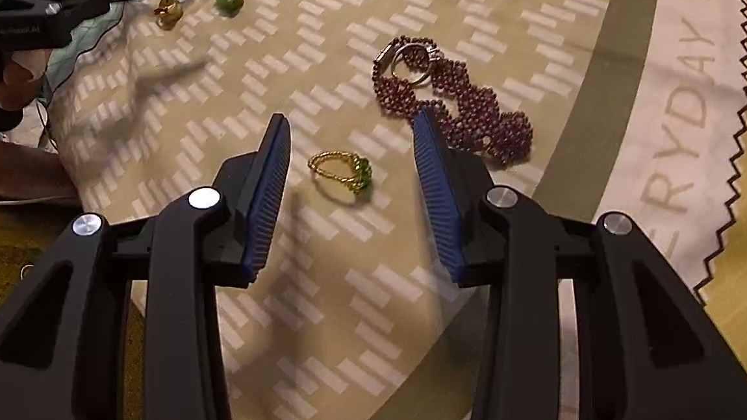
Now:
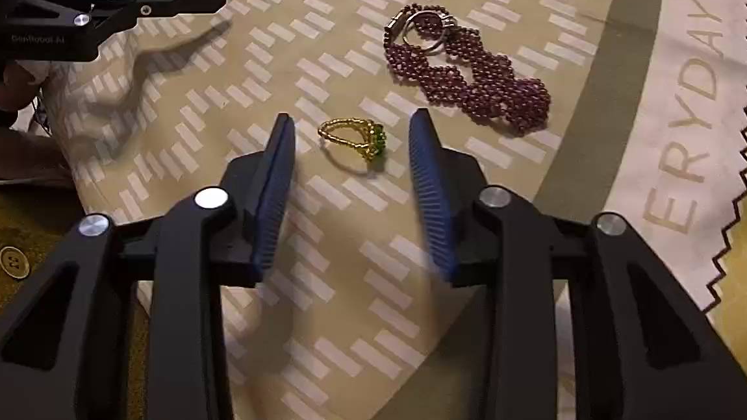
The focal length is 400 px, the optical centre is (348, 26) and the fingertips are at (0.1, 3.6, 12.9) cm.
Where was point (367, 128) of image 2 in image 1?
[354, 163]
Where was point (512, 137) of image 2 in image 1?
[495, 169]
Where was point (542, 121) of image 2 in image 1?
[525, 154]
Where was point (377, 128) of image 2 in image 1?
[362, 163]
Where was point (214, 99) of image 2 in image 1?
[211, 130]
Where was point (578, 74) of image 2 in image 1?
[563, 106]
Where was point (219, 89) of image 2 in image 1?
[216, 121]
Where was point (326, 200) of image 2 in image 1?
[315, 230]
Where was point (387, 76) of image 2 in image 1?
[375, 110]
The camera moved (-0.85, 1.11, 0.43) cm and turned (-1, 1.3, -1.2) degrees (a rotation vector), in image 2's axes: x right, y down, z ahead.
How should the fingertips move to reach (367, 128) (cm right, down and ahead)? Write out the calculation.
Match in image 1: (354, 163)
Lens distortion: small
Corrected for the turn = (354, 163) rotated by (1, -1.3, 1.2) degrees = (342, 155)
Parallax in y = 155 - 128 = 27 px
Pixels from centre = 155 - 26 = 129 px
Depth = (focal length · move down - pixels from centre · move ahead) / parallax = (400 · 1.11 - 129 · 0.43) / 27 = (444 - 55.47) / 27 = 388.53 / 27 = 14.4 cm
Right of the camera = (x - centre x) · depth / focal length = (367 - 348) · 14.4 / 400 = 0.7 cm
Down from the camera = (y - centre y) · depth / focal length = (128 - 26) · 14.4 / 400 = 3.7 cm
From the fingertips = (right, down, depth) - fingertips = (0.7, 3.7, 14.4) - (0.1, 3.6, 12.9) = (0.6, 0.1, 1.5) cm
Between the fingers? maybe
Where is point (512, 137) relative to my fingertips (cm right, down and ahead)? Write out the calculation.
Match in image 1: (495, 169)
Lens distortion: large, but it mostly cancels out here
Corrected for the turn = (495, 169) rotated by (1, -1.3, 1.2) degrees = (481, 163)
Parallax in x = 481 - 512 = -31 px
Pixels from centre = 481 - 348 = 133 px
Depth = (focal length · move right - pixels from centre · move ahead) / parallax = (400 · (-0.85) - 133 · 0.43) / (-31) = (-340 - 57.19) / (-31) = -397.19 / (-31) = 12.8 cm
Right of the camera ≈ 5.8 cm
Down from the camera ≈ 3.9 cm
From the fingertips = (right, down, depth) - fingertips = (5.8, 3.9, 12.8) - (0.1, 3.6, 12.9) = (5.7, 0.3, -0.1) cm
Between the fingers? no
